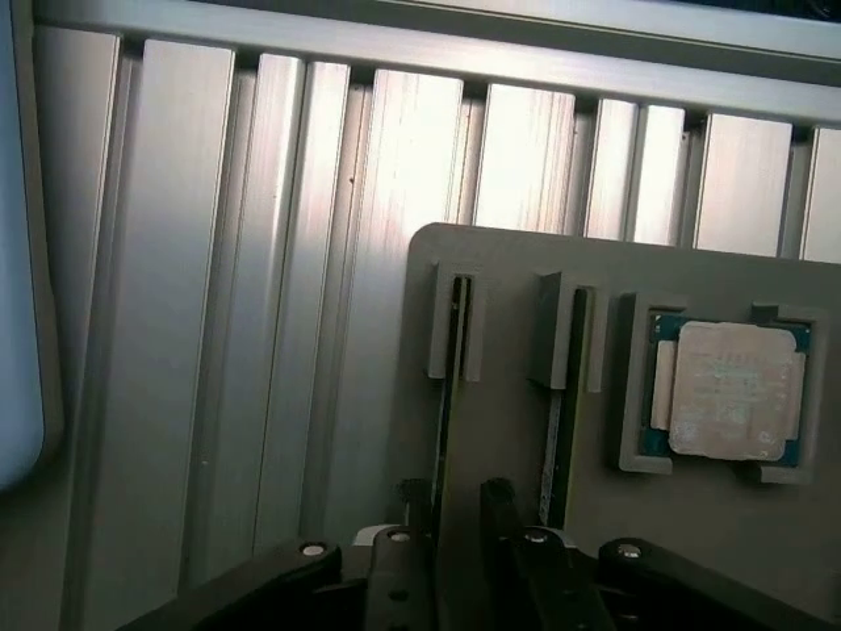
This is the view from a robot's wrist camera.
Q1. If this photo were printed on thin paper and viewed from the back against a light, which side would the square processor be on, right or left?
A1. left

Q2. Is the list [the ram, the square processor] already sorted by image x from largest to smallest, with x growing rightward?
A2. no

